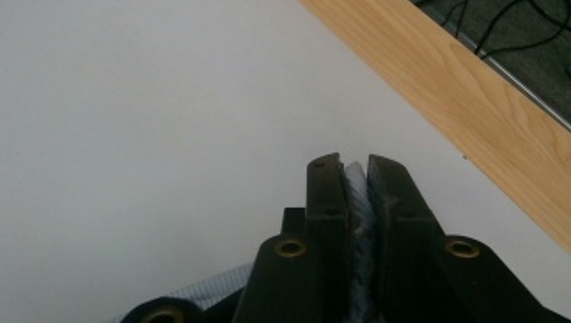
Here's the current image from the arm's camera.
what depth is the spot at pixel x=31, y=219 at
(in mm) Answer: Roughly 229mm.
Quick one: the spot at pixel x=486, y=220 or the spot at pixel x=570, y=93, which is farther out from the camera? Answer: I'd go with the spot at pixel x=570, y=93.
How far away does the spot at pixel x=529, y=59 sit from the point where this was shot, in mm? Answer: Maybe 1134mm.
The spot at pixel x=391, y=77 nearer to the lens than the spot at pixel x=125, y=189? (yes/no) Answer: no
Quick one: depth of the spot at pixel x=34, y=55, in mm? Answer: It's 286mm away.
